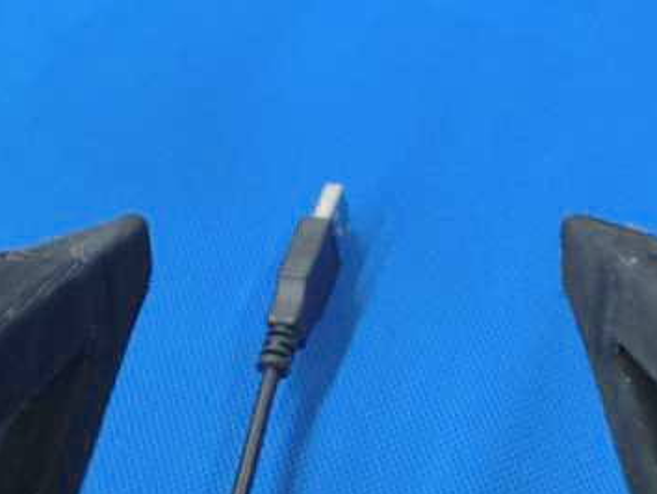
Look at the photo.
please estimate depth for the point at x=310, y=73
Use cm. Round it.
30 cm

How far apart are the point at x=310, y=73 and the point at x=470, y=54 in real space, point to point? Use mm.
43 mm

